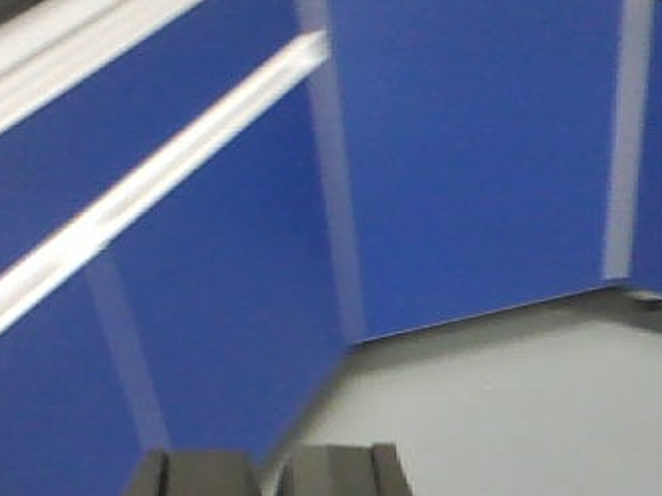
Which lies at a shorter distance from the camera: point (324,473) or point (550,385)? Point (324,473)
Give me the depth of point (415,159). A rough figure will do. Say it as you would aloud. One hundred twenty-three centimetres
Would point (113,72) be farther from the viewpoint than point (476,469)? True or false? False
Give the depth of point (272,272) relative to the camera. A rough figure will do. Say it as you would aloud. One hundred ten centimetres
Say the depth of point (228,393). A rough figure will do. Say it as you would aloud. One hundred six centimetres
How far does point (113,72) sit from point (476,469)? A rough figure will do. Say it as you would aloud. Sixty-nine centimetres
